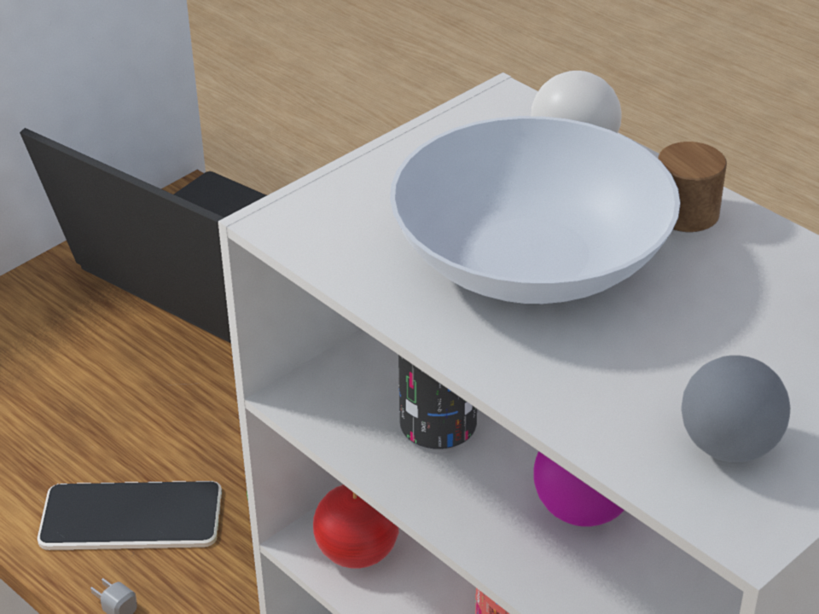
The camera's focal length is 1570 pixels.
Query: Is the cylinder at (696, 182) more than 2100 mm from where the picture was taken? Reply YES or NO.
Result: NO
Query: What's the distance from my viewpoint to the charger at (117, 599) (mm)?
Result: 1337
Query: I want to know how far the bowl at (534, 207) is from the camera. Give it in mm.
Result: 1018
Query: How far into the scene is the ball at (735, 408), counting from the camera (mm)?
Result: 807
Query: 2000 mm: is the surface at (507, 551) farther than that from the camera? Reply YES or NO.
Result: NO
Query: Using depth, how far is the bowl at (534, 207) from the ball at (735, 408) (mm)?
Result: 256
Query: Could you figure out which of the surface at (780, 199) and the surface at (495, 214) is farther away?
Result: surface at (780, 199)
